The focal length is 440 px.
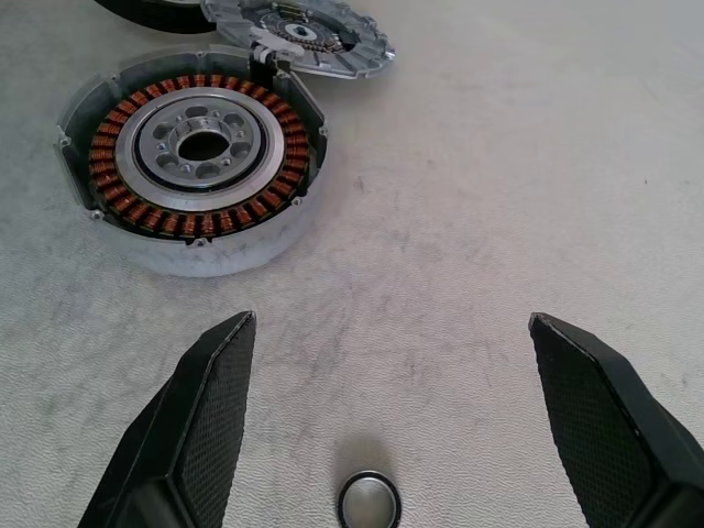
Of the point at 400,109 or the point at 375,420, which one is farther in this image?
the point at 400,109

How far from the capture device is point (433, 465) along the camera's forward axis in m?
0.137

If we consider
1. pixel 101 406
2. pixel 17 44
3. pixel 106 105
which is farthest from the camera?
pixel 17 44

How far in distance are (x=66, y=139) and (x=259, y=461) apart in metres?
0.124

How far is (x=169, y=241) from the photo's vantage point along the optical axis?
13.1 cm

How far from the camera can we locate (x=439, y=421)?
14.4 centimetres

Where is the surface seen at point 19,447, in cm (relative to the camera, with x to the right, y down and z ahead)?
(-9.4, 5.3, 12.3)

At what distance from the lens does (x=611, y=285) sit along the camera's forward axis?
180 mm

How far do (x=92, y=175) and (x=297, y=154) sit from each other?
7.1cm

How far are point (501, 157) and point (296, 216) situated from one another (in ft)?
0.385

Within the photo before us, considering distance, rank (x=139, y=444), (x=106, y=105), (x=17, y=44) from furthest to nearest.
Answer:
(x=17, y=44) → (x=106, y=105) → (x=139, y=444)

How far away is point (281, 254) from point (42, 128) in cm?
12.0

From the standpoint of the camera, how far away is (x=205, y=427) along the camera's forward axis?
0.234ft

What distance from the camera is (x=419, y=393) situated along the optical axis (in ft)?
0.486

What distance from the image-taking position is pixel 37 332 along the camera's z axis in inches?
5.51

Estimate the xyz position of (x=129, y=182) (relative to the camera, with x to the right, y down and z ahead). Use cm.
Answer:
(-7.2, -2.7, 14.3)

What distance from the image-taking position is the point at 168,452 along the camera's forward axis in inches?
2.47

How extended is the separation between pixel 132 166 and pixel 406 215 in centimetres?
10.6

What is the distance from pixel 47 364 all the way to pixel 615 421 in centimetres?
15.3

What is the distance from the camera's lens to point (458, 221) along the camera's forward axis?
0.611ft

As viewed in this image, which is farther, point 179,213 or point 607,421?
point 179,213

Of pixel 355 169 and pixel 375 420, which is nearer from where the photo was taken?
pixel 375 420

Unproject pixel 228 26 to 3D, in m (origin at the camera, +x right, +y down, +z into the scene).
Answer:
(-0.049, -0.098, 0.179)
